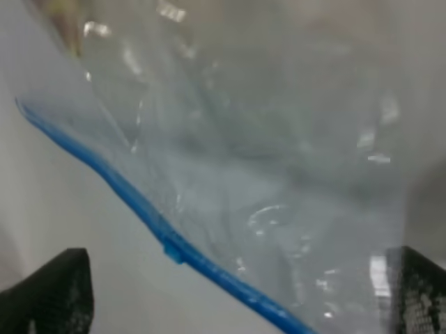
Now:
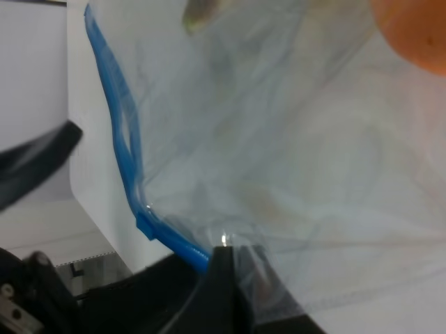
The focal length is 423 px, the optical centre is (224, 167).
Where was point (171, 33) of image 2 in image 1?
out of view
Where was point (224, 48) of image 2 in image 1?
out of view
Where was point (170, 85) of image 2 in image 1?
out of view
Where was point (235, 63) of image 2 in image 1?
out of view
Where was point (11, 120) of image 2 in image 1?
out of view
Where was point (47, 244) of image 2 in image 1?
out of view
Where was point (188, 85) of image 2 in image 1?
out of view
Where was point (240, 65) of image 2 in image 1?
out of view
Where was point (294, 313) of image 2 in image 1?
on the gripper
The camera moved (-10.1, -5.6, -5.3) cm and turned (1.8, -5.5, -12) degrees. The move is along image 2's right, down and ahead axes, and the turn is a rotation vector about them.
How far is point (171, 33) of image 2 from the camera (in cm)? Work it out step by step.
In image 1: out of view, so can't triangulate
Depth by eye ≈ 43.3 cm
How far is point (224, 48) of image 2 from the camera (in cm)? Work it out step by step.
In image 1: out of view, so can't triangulate
Depth by eye ≈ 37.2 cm
